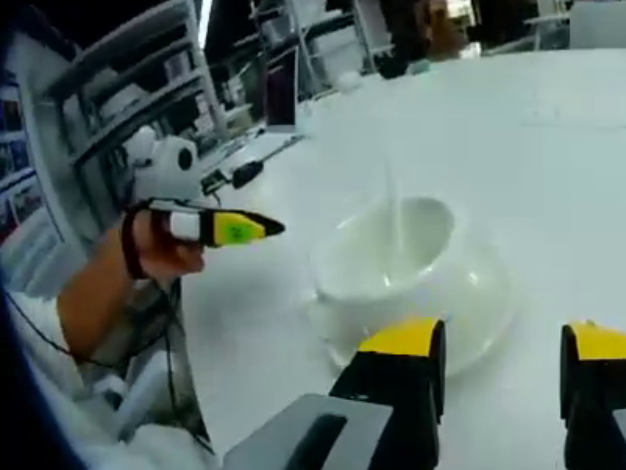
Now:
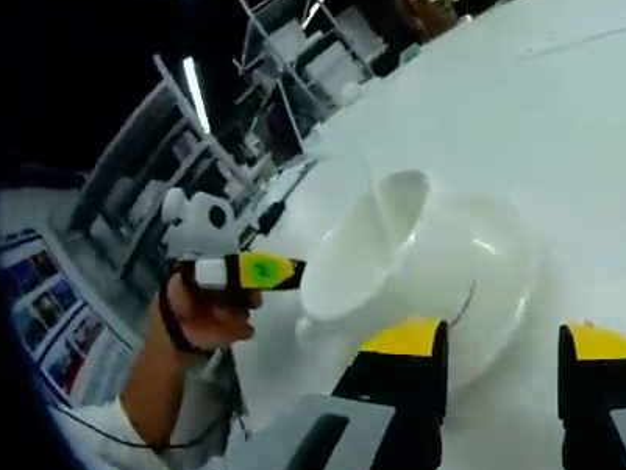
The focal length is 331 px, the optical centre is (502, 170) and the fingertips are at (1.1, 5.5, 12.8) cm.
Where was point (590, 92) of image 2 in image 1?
[582, 173]
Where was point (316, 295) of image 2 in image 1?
[330, 280]
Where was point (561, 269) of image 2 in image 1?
[534, 311]
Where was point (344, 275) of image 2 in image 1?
[355, 265]
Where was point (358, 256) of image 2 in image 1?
[362, 251]
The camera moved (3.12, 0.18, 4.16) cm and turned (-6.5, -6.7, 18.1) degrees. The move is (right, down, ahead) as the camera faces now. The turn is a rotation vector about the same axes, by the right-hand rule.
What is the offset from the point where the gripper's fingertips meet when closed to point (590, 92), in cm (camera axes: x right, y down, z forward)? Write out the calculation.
Match in image 1: (582, 173)
Lens distortion: too large to triangulate
Depth ≈ 29.0 cm
Right of the camera ≈ 8.1 cm
Down from the camera ≈ -7.1 cm
From the fingertips = (right, down, depth) - fingertips = (8.1, -7.1, 29.0) - (1.1, 5.5, 12.8) = (7.0, -12.6, 16.2) cm
Would closing now pinch that exact spot? no
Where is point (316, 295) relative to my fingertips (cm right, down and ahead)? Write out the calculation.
Match in image 1: (330, 280)
Lens distortion: too large to triangulate
Depth ≈ 13.9 cm
Right of the camera ≈ -9.4 cm
Down from the camera ≈ 6.4 cm
From the fingertips = (right, down, depth) - fingertips = (-9.4, 6.4, 13.9) - (1.1, 5.5, 12.8) = (-10.5, 0.9, 1.1) cm
Would closing now pinch that exact spot? no
